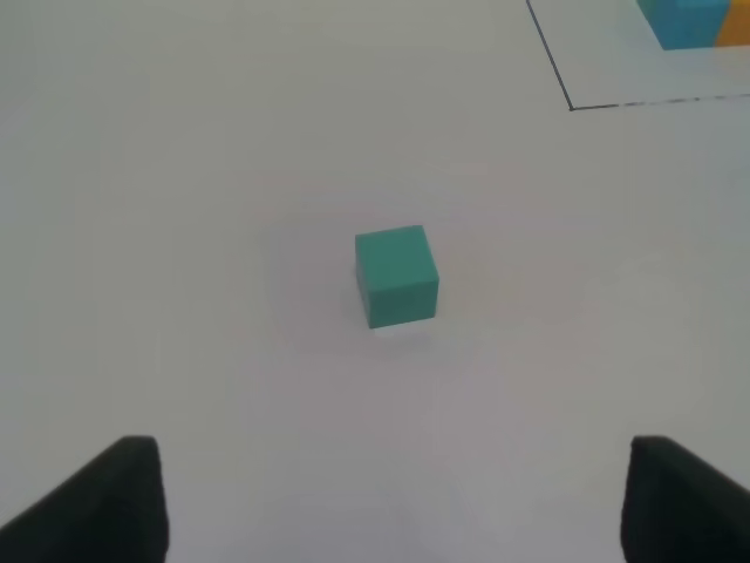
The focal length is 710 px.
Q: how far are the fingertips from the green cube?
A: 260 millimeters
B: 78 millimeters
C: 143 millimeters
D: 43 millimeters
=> A
